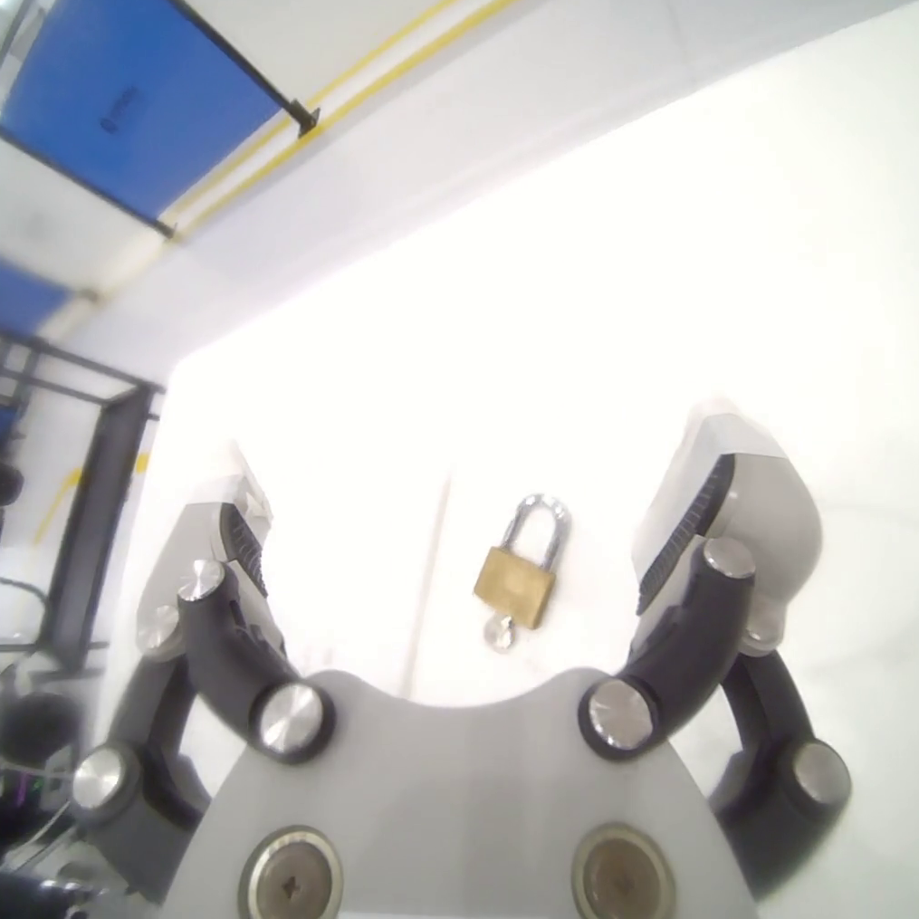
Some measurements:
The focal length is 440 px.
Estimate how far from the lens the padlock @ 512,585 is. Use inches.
10 in or so.

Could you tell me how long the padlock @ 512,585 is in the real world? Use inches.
Around 3 in, longest side.

